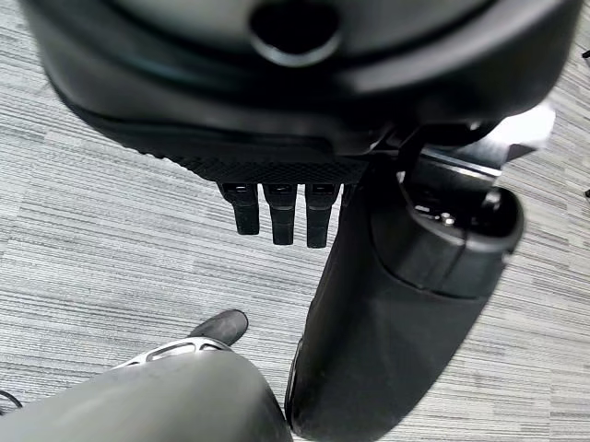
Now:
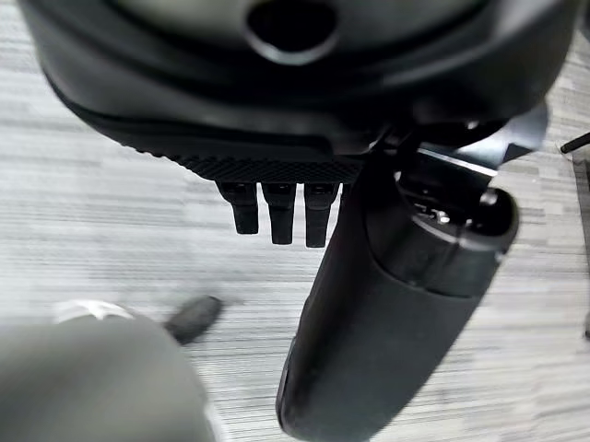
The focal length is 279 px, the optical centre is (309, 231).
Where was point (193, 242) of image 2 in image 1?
hidden
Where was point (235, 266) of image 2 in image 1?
hidden
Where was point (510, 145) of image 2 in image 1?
on the gripper
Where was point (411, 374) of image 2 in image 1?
on the gripper
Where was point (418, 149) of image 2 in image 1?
on the gripper
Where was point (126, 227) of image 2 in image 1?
hidden
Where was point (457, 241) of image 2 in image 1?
on the gripper
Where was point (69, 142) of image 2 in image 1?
hidden
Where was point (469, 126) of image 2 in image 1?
on the gripper
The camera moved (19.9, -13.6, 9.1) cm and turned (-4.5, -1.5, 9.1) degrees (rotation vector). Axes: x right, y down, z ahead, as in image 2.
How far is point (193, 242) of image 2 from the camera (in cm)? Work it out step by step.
In image 1: hidden, so can't triangulate
Depth ≈ 57.4 cm
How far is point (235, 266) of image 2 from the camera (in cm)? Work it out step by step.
In image 1: hidden, so can't triangulate
Depth ≈ 58.9 cm
